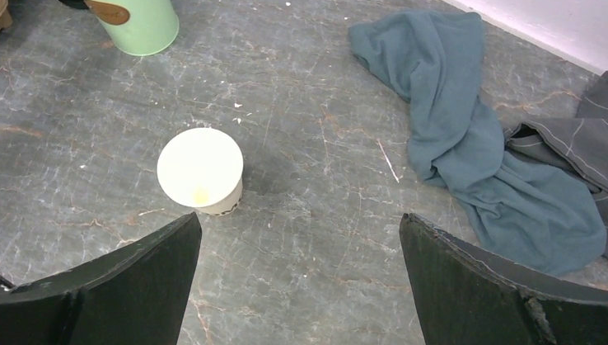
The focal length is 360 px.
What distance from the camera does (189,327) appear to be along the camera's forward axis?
421 mm

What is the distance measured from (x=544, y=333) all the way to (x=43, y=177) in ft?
1.88

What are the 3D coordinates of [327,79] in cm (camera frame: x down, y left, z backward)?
(-14.0, -3.6, -54.5)

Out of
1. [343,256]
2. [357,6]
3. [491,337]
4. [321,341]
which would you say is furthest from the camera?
[357,6]

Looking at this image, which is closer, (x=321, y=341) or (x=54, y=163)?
(x=321, y=341)

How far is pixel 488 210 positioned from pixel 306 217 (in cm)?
23.4

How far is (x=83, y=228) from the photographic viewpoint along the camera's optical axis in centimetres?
45.5

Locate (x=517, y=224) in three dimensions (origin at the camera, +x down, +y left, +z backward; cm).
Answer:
(6.6, -27.0, -44.6)

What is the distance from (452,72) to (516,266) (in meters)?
0.46

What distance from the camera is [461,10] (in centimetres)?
60.3

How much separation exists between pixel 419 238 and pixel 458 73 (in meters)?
0.43

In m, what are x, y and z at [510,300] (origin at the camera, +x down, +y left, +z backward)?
(0.026, -0.042, -0.071)

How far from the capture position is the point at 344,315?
433 millimetres

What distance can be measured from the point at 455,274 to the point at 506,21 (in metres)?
0.65

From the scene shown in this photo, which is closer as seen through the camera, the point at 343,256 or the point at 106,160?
the point at 343,256

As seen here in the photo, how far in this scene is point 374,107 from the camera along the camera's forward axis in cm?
53.2

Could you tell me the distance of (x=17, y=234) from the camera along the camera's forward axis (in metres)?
0.45

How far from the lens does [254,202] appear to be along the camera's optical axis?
476mm

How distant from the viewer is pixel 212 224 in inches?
18.28

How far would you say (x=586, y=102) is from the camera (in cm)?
54.5

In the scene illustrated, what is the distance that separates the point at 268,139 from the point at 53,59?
1.159ft

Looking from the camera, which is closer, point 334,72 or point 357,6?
point 334,72

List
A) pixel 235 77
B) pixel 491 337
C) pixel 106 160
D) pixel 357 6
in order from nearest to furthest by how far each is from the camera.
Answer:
pixel 491 337
pixel 106 160
pixel 235 77
pixel 357 6
